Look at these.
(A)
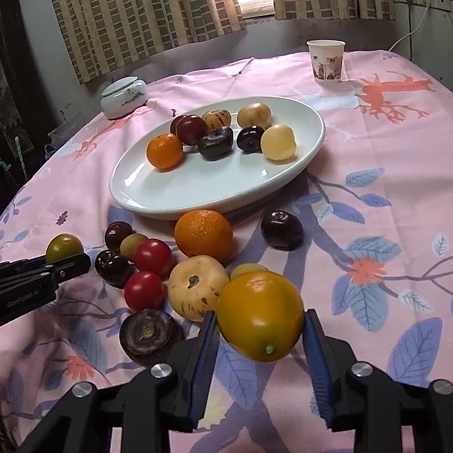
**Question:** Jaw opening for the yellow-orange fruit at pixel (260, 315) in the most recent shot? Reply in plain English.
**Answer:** Roughly 3.9 cm.

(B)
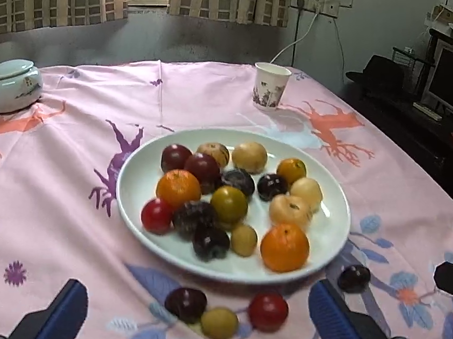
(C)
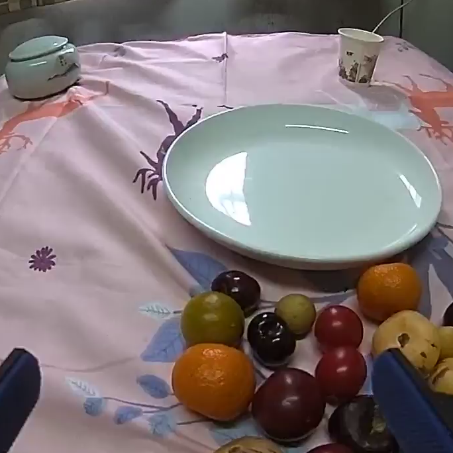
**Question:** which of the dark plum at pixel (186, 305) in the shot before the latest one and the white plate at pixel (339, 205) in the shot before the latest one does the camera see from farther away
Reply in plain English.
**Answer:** The white plate is further away.

